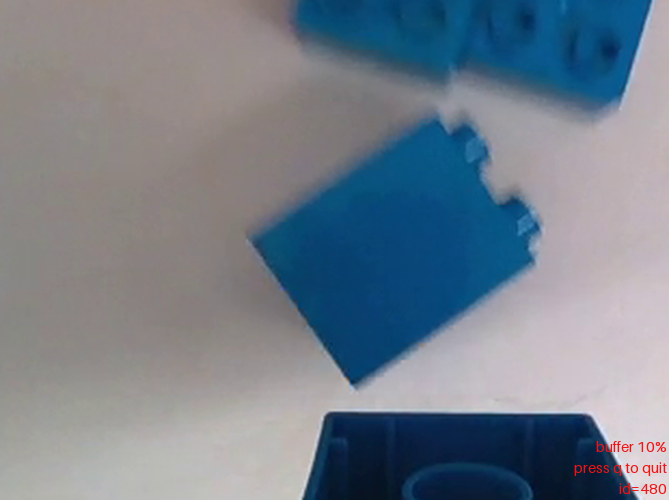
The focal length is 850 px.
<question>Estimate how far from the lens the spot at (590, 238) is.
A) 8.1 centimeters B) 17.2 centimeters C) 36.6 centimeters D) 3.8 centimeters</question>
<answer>B</answer>
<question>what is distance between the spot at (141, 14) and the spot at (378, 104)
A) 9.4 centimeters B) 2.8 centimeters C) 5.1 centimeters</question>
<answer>C</answer>
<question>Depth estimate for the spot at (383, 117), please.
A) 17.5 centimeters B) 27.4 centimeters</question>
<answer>A</answer>
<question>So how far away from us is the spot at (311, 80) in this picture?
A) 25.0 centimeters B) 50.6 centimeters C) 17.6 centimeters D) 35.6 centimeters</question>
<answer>C</answer>
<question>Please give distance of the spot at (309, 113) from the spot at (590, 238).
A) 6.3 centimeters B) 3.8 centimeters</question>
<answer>A</answer>
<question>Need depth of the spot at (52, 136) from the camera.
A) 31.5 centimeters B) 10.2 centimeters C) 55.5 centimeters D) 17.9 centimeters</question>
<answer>D</answer>
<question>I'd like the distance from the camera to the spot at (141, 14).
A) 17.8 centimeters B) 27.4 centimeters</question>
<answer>A</answer>
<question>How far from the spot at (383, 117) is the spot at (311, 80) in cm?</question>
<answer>1.6 centimeters</answer>
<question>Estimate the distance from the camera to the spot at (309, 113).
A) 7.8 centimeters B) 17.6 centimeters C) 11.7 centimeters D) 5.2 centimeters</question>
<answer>B</answer>
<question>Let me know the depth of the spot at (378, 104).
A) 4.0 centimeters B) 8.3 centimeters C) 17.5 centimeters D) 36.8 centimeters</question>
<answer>C</answer>
